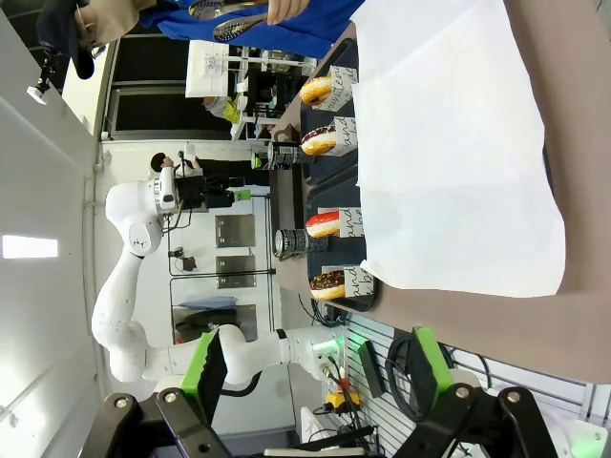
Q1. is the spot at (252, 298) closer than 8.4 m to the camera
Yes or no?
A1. Yes.

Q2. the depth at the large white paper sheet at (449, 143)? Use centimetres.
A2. About 37.0 cm.

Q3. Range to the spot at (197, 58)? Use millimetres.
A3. About 2613 mm.

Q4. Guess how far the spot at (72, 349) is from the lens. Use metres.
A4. About 3.081 m.

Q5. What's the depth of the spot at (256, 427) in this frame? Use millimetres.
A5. About 4495 mm.

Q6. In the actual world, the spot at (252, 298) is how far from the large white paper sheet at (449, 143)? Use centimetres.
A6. About 458.7 cm.

